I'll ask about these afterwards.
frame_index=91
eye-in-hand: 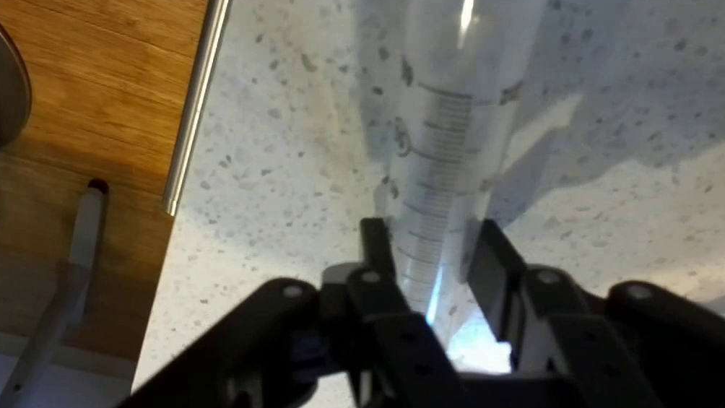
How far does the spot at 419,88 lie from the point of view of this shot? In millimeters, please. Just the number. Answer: 141
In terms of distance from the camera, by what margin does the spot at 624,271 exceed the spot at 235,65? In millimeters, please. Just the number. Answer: 60
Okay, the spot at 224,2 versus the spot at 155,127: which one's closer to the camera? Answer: spot at 224,2
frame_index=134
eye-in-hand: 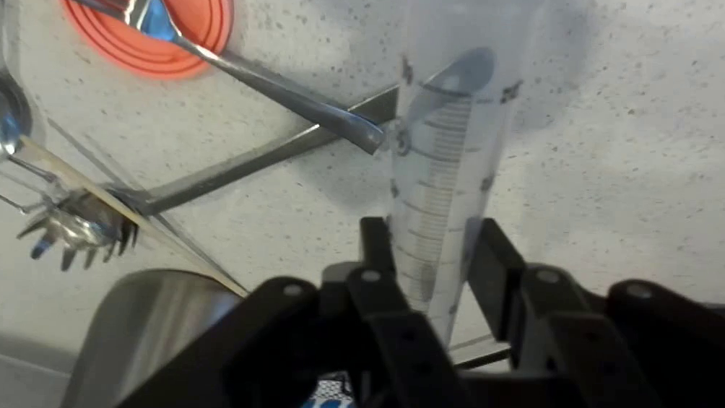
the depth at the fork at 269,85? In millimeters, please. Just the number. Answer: 304
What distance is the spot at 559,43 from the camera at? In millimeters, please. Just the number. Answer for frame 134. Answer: 282
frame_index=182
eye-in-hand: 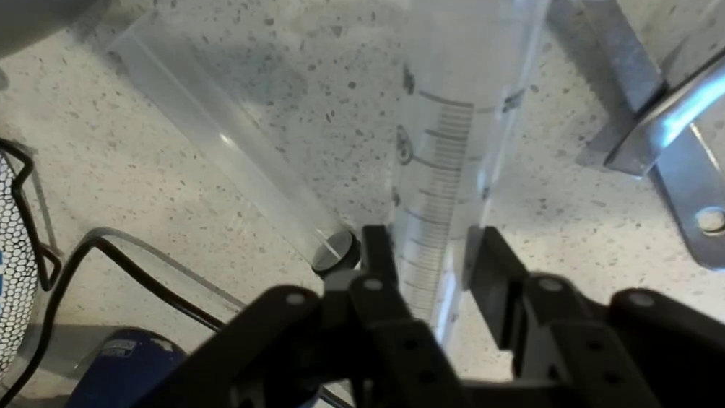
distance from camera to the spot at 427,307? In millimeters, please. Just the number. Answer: 165
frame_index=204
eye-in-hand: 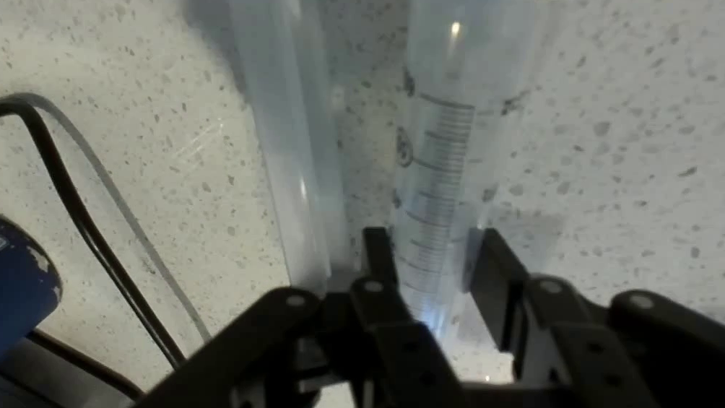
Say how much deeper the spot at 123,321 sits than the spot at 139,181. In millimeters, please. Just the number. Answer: 74
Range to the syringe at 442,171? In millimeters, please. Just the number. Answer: 149
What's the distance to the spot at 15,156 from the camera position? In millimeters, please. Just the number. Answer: 259
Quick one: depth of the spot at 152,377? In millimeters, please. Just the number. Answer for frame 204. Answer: 334
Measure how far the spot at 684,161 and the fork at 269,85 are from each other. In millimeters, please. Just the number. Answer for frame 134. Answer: 251
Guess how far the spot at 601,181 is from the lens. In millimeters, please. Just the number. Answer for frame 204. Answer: 163
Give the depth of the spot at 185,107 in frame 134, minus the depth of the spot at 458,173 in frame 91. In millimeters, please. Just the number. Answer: 177
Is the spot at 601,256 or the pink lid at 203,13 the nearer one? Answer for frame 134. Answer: pink lid at 203,13
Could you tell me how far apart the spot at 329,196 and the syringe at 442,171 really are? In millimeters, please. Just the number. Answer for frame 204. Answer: 62
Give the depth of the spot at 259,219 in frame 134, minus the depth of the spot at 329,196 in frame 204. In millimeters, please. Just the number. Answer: 191
